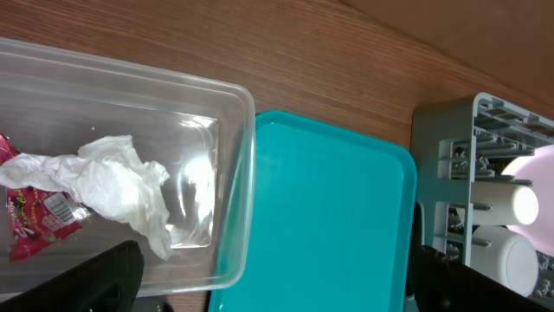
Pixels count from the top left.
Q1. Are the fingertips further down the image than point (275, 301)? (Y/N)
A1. N.

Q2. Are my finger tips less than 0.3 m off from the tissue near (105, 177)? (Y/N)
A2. Y

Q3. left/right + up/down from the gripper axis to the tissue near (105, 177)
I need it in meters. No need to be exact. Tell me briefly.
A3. It's 0.16 m to the left and 0.06 m down.

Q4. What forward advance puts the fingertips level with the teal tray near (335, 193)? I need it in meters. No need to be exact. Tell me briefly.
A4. About 0.28 m, forward only.

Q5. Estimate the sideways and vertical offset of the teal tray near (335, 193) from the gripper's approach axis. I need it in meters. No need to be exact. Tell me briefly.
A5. Go 0.08 m to the right and 0.16 m down.

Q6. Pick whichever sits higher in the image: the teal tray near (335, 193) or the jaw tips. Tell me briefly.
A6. The teal tray near (335, 193) is higher in the image.

